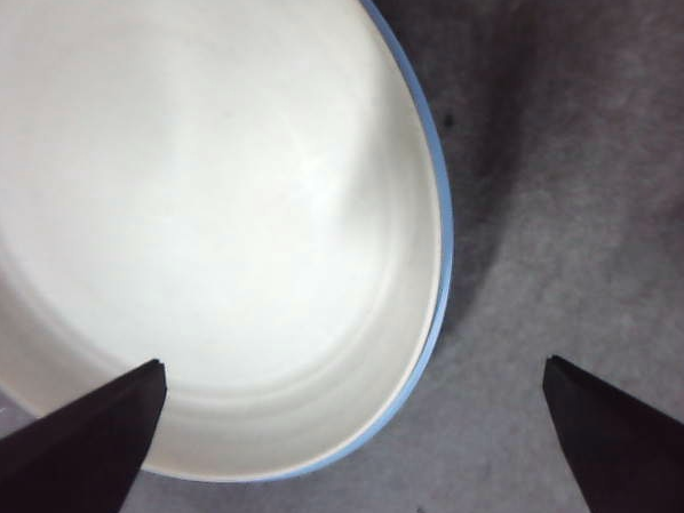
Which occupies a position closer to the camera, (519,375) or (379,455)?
(519,375)

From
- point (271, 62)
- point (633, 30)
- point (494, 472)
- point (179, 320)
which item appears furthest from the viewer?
point (179, 320)

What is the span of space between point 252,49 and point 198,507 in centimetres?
22.0

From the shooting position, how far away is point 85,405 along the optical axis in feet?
0.33

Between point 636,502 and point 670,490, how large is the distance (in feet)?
0.04

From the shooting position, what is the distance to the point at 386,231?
17.1 centimetres

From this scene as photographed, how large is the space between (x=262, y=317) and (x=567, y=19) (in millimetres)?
143

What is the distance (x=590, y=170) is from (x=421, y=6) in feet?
0.22

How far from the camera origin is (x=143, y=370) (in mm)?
116

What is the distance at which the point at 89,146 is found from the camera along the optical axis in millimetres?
197

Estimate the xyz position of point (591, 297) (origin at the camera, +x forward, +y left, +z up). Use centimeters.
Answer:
(15.6, -7.6, -1.3)

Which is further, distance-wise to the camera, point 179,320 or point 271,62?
point 179,320

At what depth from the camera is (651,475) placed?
84 mm

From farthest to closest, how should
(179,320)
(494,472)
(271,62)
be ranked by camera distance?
(179,320), (494,472), (271,62)

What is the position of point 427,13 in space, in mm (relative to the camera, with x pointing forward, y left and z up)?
(146, -24, 70)

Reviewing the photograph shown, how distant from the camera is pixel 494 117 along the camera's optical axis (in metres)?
0.15

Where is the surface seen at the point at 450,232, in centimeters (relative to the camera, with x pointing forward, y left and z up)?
(14.3, -3.0, 0.7)

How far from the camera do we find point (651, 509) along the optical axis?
0.277ft

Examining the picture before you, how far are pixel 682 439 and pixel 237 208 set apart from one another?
150mm

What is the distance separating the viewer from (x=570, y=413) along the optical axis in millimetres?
108

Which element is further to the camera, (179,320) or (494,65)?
(179,320)

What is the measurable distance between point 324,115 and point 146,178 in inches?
3.00

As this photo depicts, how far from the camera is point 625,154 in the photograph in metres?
0.14
